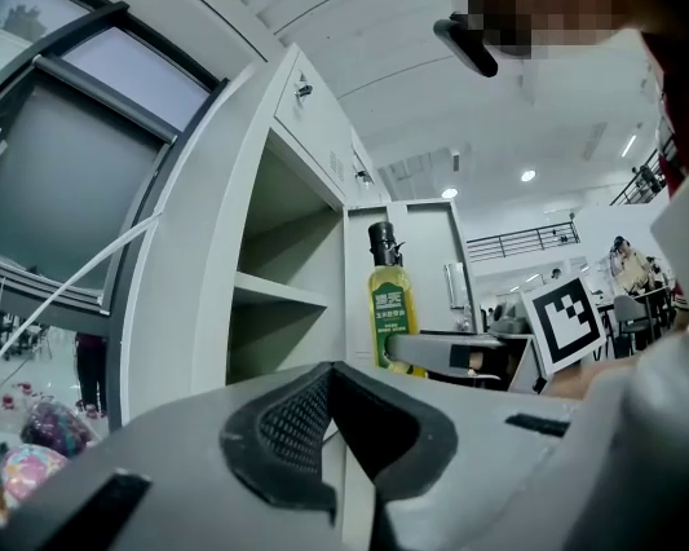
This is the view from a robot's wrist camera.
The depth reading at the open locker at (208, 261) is 145 millimeters.
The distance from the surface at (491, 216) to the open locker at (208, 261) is 7337 millimeters.
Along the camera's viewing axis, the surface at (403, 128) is 1607 millimeters out.
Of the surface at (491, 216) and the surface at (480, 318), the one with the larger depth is the surface at (491, 216).
